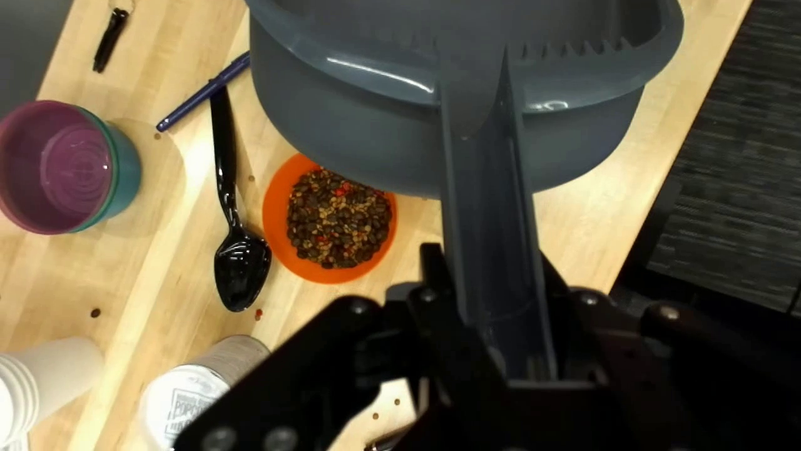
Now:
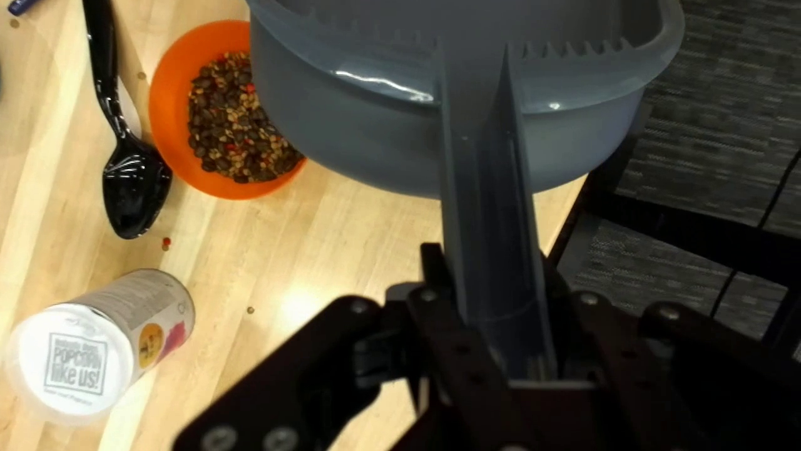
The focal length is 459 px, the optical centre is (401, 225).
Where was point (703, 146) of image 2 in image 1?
[734, 223]
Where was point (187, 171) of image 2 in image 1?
[284, 256]
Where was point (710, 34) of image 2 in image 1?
[736, 118]
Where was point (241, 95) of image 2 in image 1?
[332, 198]
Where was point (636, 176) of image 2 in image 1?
[668, 251]
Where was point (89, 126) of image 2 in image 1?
[206, 216]
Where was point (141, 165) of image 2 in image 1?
[246, 250]
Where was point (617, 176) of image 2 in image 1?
[650, 250]
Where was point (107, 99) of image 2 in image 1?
[226, 195]
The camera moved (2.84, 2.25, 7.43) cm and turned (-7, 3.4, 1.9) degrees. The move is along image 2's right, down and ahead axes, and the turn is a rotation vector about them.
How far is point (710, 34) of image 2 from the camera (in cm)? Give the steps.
In image 1: (736, 118)
Lens distortion: small
With the camera's turn undone = (736, 118) rotated by (7, -3.4, -1.9) degrees = (703, 52)
Parallax in y = 52 − 34 = 18 px
Pixels from centre = 52 − 225 = -173 px
Depth = (focal length × move down − pixels from centre × move ahead) / parallax = (459 × 2.25 − (-173) × 7.43) / 18 = (1032.75 − (-1285.39)) / 18 = 2318.14 / 18 = 128.8 cm
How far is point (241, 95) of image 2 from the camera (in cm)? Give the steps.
In image 1: (332, 198)
Lens distortion: small
With the camera's turn undone = (332, 198) rotated by (7, -3.4, -1.9) degrees = (301, 143)
Parallax in x = 301 − 241 = 60 px
Pixels from centre = 301 − 401 = -100 px
Depth = (focal length × move right − pixels from centre × move ahead) / parallax = (459 × 2.84 − (-100) × 7.43) / 60 = (1303.56 − (-743)) / 60 = 2046.56 / 60 = 34.1 cm
